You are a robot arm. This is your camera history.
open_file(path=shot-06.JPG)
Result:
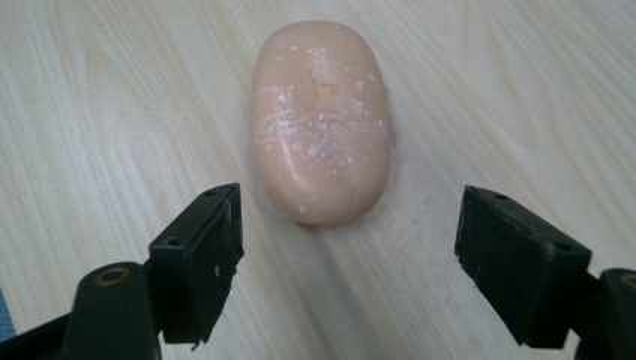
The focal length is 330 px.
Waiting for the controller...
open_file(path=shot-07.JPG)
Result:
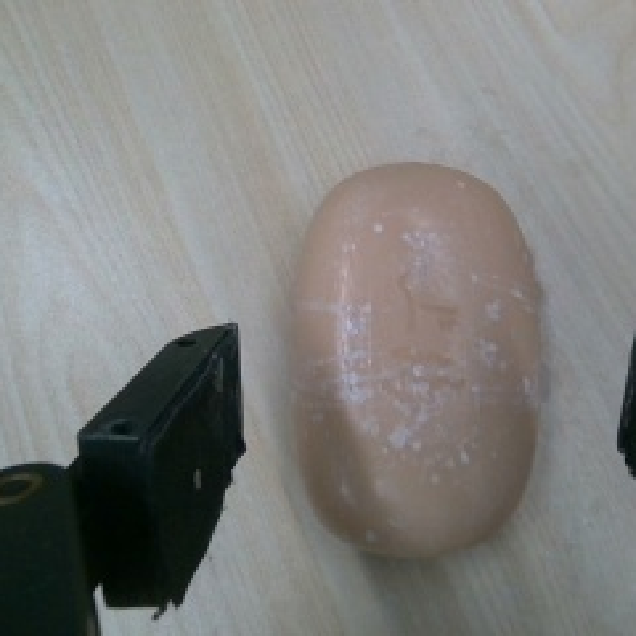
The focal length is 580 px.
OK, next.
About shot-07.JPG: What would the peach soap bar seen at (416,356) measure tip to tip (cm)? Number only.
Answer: 9
